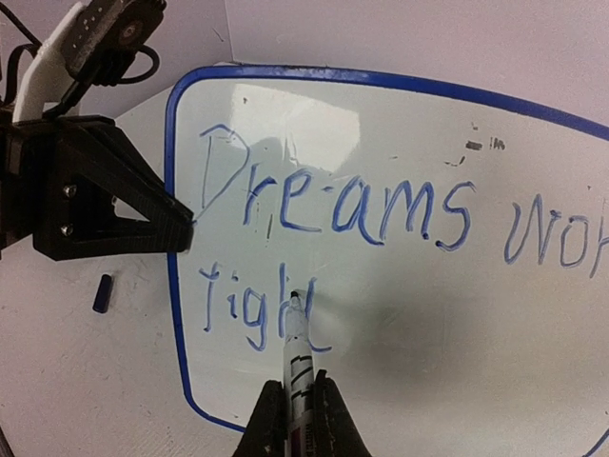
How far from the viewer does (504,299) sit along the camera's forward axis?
12.0cm

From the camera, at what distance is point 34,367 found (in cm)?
23.3

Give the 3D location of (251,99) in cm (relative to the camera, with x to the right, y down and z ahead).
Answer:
(-1.8, -5.2, 12.4)

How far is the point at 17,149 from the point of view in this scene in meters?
0.101

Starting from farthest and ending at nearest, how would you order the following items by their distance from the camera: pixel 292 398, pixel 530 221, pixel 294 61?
1. pixel 294 61
2. pixel 530 221
3. pixel 292 398

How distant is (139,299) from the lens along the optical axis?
284 millimetres

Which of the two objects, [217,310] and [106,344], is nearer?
[217,310]

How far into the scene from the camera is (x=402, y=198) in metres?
0.121

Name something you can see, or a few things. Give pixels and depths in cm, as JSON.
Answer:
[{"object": "small rectangular glossy whiteboard", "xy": [447, 325], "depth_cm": 13.0}, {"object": "slim white-barrelled marker", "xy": [302, 357], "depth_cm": 9.8}]

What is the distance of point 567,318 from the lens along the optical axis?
4.45 inches

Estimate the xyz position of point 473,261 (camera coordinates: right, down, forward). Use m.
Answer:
(0.072, 0.013, 0.120)

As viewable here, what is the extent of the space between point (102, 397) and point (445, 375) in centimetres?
26.2

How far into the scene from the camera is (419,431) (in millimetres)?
150

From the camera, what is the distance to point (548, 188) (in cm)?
10.3

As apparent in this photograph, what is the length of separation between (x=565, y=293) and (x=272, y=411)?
0.133 meters

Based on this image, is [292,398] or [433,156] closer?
[292,398]

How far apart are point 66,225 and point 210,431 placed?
17.5 cm

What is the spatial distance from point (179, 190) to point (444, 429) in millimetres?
188
